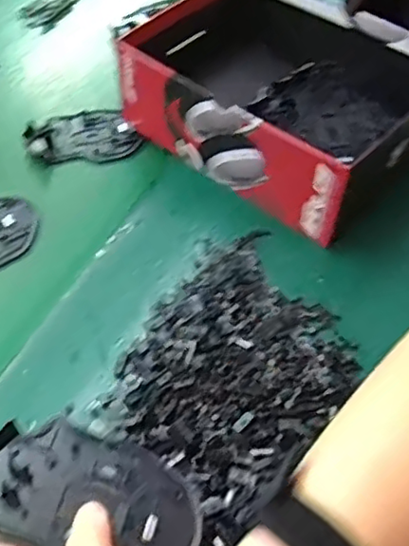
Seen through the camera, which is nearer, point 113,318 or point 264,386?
point 264,386

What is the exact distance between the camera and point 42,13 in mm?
719

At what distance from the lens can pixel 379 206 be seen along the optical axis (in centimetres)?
53.0

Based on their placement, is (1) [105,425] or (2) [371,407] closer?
(2) [371,407]

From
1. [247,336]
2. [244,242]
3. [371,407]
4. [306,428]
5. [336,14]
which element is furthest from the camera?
[336,14]

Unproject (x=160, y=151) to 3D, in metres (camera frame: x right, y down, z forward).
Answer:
(-0.041, -0.114, 0.570)

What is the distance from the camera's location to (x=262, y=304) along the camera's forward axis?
0.461 meters

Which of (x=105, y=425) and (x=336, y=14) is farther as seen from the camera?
(x=336, y=14)

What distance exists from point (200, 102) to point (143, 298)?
6.42 inches

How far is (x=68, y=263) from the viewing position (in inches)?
19.01

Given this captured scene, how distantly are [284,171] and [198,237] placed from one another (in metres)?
0.090

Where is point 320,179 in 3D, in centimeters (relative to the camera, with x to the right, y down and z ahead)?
(8.6, -6.9, 45.6)

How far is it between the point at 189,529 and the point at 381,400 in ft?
0.391

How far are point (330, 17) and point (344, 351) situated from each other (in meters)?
0.324

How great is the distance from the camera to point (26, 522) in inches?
12.47

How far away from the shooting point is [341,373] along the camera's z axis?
0.426m

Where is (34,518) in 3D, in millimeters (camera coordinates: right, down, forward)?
(-85, 123, 318)

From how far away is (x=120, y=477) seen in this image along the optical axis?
0.337m

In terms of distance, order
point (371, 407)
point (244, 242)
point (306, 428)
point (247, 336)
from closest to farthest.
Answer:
point (371, 407), point (306, 428), point (247, 336), point (244, 242)

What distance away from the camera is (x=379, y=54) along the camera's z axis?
565mm

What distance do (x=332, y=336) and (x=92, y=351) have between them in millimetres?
173

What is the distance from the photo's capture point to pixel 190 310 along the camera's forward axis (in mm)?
452

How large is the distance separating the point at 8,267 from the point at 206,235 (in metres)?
0.162
